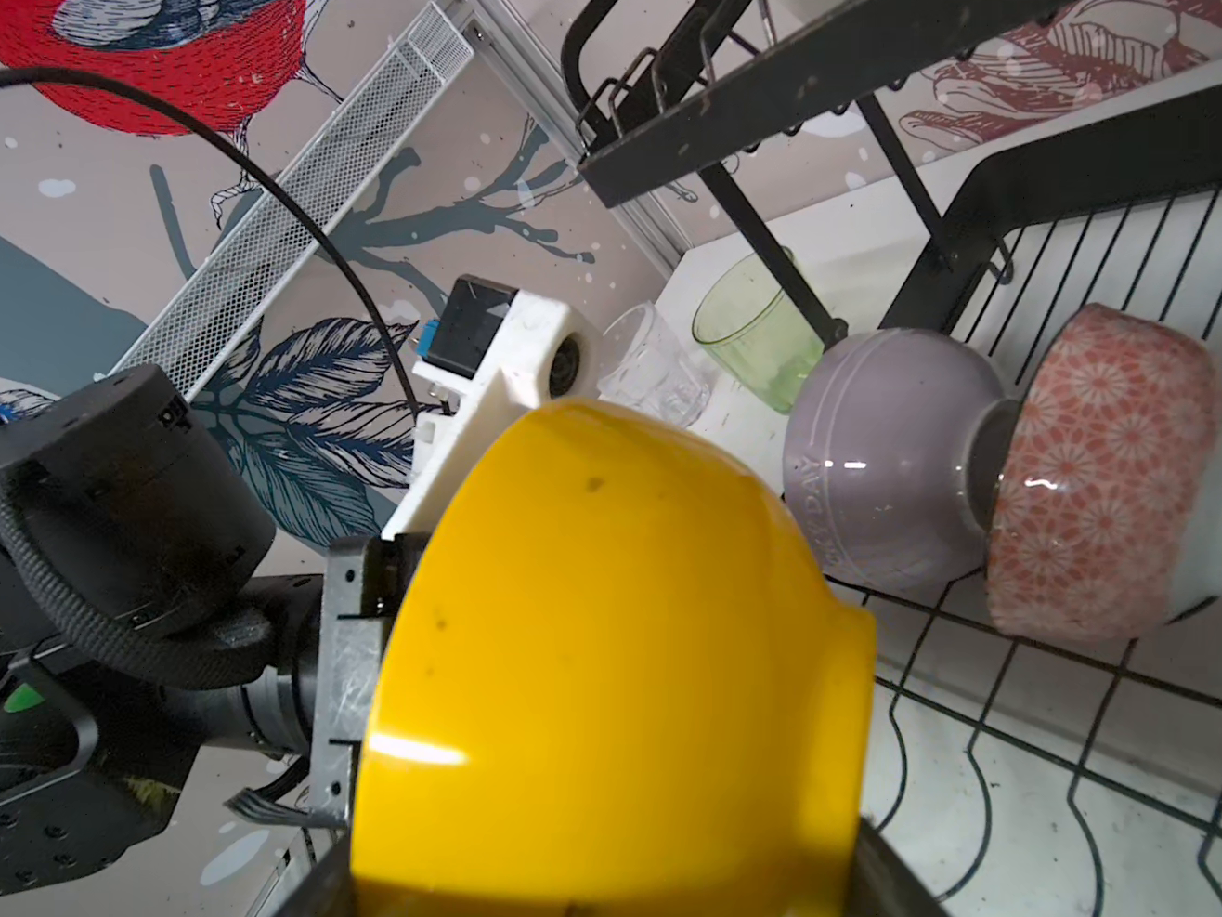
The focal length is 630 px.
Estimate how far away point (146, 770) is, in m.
0.195
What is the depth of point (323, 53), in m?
0.617
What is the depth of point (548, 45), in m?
0.682
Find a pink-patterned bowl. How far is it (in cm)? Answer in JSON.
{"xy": [1143, 465], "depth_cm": 17.7}
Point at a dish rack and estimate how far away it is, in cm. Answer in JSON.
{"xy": [1199, 818], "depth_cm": 20.5}
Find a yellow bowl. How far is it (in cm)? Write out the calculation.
Location: (610, 803)
Opposite edges: (373, 705), (862, 764)
Apparent span = √((862 - 373)² + (764 - 705)²) = 493 px
Physical span ≈ 6.1 cm
Depth = focal length · physical span / apparent span = 630 · 6.1 / 493 = 7.8 cm
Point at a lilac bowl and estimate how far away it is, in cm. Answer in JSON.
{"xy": [902, 419], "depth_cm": 24.1}
